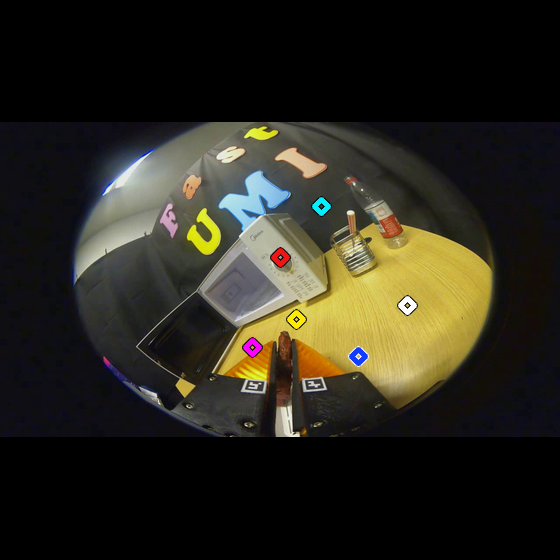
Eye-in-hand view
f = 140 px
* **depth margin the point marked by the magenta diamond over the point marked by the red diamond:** 44 millimetres
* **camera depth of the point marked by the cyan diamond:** 569 millimetres
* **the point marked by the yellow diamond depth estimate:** 320 millimetres
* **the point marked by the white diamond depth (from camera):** 149 millimetres
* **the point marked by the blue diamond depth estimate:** 147 millimetres
